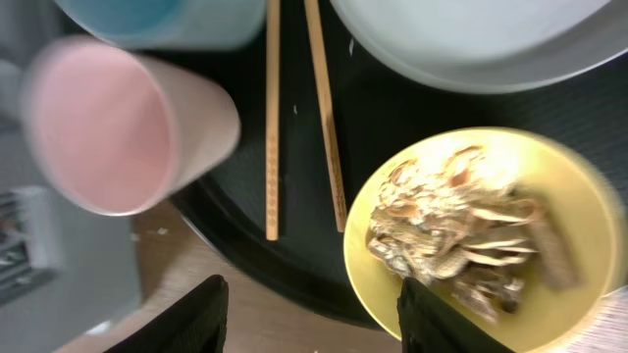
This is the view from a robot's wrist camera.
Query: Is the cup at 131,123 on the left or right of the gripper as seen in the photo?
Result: left
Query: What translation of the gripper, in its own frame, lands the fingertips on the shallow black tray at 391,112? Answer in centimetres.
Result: right by 5 cm / up by 3 cm / forward by 11 cm
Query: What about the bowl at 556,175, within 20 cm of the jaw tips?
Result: yes
